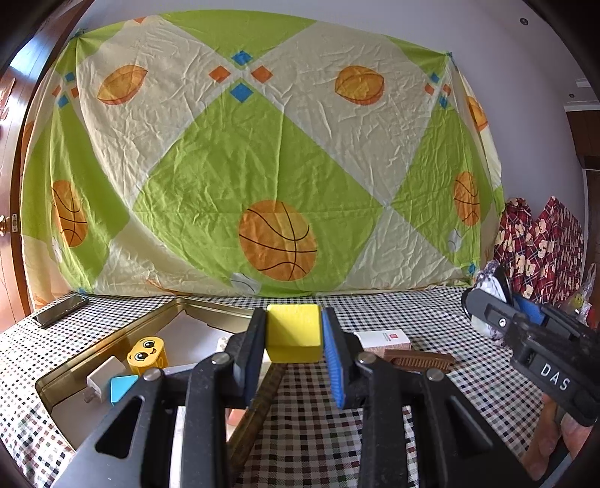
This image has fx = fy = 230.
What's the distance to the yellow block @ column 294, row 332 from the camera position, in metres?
about 0.103 m

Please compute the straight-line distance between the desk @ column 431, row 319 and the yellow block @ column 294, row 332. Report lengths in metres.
about 0.405 m

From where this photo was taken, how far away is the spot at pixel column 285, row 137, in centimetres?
about 40.6 cm

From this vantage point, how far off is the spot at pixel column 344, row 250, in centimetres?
about 47.3 cm

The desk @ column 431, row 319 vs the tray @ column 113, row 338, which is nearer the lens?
the tray

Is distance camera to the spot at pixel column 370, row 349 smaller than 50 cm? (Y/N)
Y

